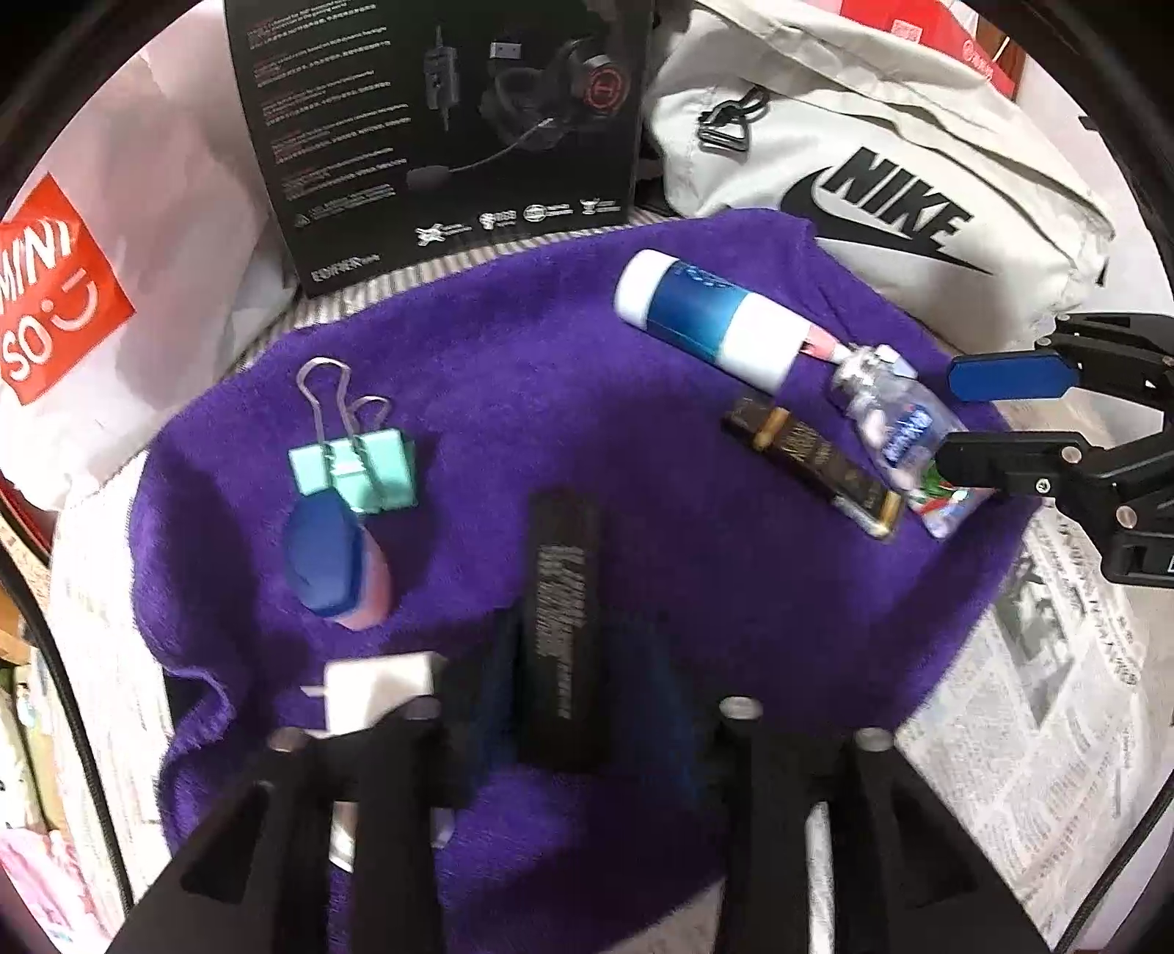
> Would shifting the black tube a little to the left in the picture bring it closer to the white charger there?
Yes
> If you stood facing the lens, would the black tube be on your right compared to the white charger?
No
